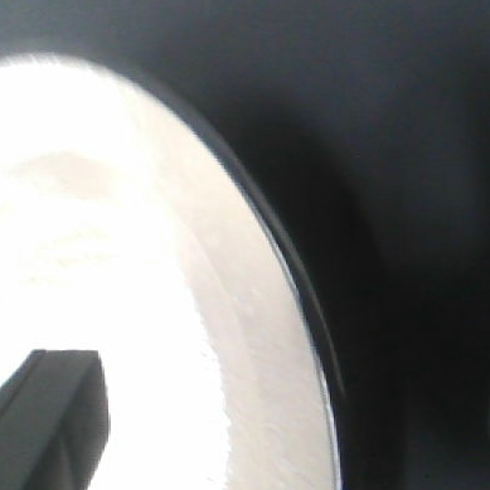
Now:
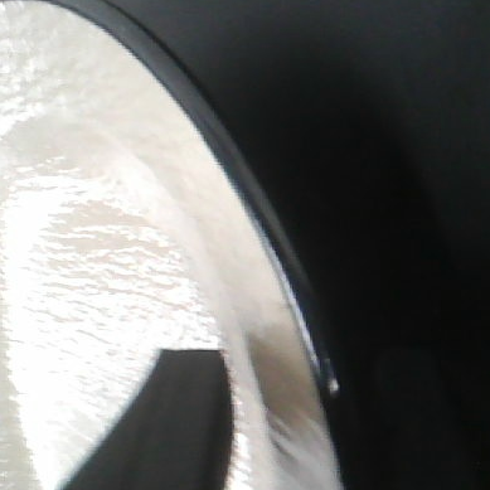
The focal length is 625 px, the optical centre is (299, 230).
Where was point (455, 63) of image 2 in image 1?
[387, 124]
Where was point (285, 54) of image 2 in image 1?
[258, 111]
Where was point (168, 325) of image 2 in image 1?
[153, 321]
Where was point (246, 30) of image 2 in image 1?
[226, 91]
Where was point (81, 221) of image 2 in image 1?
[74, 237]
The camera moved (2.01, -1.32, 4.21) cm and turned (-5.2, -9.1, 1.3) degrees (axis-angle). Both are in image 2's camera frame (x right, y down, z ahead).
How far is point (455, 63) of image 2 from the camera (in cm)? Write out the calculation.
Match in image 1: (387, 124)
Lens distortion: small
With the camera's turn undone = (387, 124) rotated by (5.2, 9.1, -1.3) degrees = (491, 56)
Shift in x = 491 - 455 = 36 px
Pixels from centre = 491 - 299 = 192 px
Depth = (focal length * move right - pixels from centre * move ahead) / shift = (625 * 2.01 - 192 * 4.21) / 36 = (1256.25 - 808.32) / 36 = 447.93 / 36 = 12.4 cm
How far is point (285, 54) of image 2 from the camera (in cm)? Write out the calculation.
Match in image 1: (258, 111)
Lens distortion: small
With the camera's turn undone = (258, 111) rotated by (5.2, 9.1, -1.3) degrees = (354, 50)
Shift in x = 354 - 285 = 69 px
Pixels from centre = 354 - 299 = 55 px
Depth = (focal length * move right - pixels from centre * move ahead) / shift = (625 * 2.01 - 55 * 4.21) / 69 = (1256.25 - 231.55) / 69 = 1024.7 / 69 = 14.9 cm
